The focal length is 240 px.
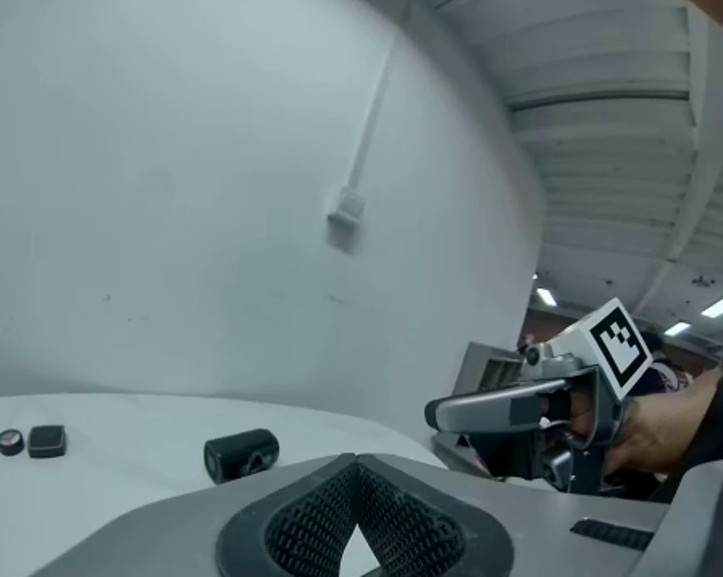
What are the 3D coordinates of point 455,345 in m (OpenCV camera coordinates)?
(0.502, 0.290, 1.222)

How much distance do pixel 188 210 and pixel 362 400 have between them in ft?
2.67

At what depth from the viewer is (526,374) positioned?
0.21 m

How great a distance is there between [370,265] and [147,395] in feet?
2.39

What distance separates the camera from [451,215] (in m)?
1.05

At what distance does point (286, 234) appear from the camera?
0.62 m

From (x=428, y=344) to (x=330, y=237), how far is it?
663 millimetres

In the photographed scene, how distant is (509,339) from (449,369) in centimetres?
88.6

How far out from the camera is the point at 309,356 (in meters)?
0.70

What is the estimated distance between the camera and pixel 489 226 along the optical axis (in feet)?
4.25

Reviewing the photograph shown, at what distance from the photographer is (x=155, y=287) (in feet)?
1.45

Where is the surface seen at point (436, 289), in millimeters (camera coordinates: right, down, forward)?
(324, -2, 1043)

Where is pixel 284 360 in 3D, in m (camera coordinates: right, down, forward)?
(-0.219, 0.201, 0.648)

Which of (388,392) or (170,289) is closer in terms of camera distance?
(170,289)

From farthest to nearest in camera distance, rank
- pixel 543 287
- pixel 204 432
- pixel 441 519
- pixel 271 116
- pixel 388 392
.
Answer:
pixel 543 287 > pixel 388 392 > pixel 271 116 > pixel 204 432 > pixel 441 519

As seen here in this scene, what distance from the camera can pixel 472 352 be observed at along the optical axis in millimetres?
1303

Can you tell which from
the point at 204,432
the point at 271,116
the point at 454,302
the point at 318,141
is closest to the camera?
the point at 204,432

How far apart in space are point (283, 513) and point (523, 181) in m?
2.13

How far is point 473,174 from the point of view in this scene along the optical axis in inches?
45.00

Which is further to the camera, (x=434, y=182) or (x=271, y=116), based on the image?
(x=434, y=182)

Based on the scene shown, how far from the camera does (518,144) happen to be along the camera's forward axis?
149.2 cm

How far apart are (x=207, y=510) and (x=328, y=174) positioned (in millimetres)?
748

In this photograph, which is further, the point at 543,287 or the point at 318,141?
the point at 543,287
